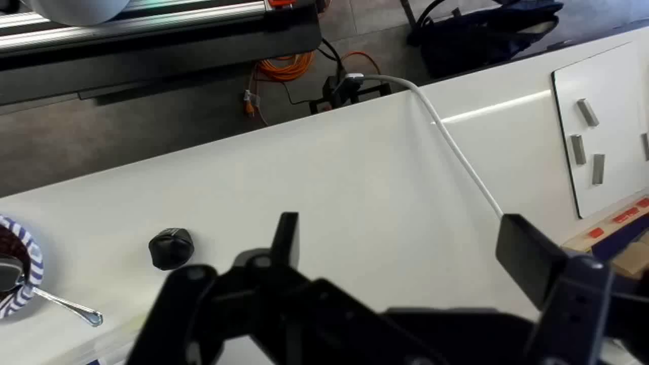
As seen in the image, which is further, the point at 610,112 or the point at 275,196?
the point at 610,112

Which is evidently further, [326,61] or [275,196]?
[326,61]

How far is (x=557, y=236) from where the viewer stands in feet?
2.427

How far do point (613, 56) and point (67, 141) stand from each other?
1.553 metres

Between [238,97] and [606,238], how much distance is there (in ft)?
3.949

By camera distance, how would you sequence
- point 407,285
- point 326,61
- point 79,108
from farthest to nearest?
point 326,61, point 79,108, point 407,285

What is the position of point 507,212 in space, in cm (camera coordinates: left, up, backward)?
(-33.9, -5.4, -70.2)

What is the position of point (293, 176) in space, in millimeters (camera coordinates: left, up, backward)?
(53, 13, -587)

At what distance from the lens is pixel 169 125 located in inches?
53.55

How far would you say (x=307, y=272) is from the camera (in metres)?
0.615

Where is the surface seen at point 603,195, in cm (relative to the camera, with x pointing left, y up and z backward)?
(-55.6, -2.3, -75.2)

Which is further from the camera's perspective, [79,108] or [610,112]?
[79,108]

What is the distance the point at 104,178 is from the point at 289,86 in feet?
3.407

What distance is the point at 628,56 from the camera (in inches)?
28.34

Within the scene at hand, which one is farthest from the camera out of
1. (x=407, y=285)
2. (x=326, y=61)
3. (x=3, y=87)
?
(x=326, y=61)

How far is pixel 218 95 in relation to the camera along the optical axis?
54.93 inches

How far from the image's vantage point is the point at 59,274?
0.518 meters

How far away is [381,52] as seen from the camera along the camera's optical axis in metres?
1.577

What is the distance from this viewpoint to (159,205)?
0.541m

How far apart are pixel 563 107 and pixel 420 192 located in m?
0.324

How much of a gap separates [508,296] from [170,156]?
0.665m

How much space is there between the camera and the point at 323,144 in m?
0.593

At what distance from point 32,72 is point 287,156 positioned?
35.3 cm
